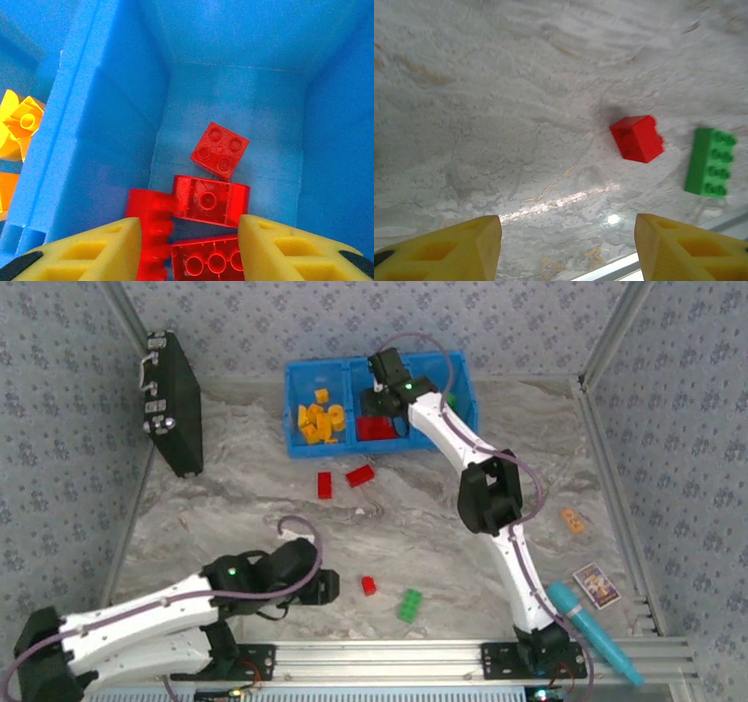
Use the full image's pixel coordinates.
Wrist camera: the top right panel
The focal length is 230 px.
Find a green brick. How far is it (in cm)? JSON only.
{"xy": [710, 161], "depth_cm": 21.1}
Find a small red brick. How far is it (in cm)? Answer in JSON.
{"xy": [638, 137], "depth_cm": 16.7}
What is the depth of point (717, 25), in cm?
23.2
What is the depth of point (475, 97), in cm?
15.6
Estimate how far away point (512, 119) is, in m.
0.17
